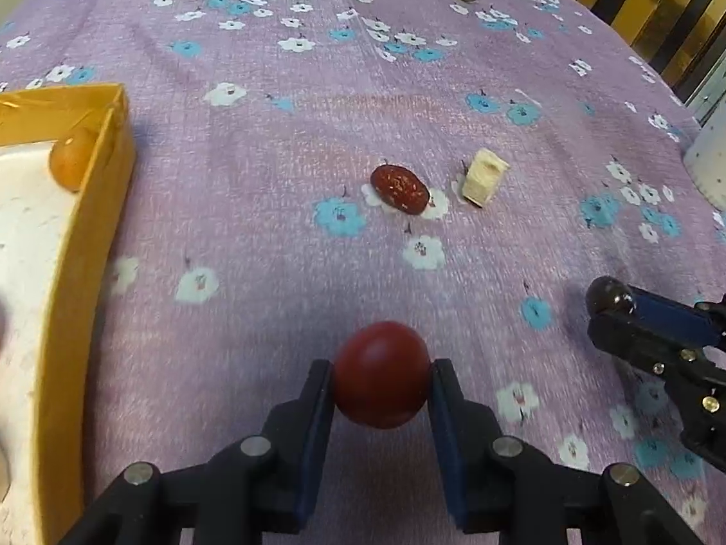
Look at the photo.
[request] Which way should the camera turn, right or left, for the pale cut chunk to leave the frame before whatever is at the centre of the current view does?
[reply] Left
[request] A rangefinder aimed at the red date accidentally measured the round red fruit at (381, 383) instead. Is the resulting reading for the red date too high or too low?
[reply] Too low
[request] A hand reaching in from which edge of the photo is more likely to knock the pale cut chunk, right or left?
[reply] Right
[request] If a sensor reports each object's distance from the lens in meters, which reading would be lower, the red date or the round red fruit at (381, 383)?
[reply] The round red fruit
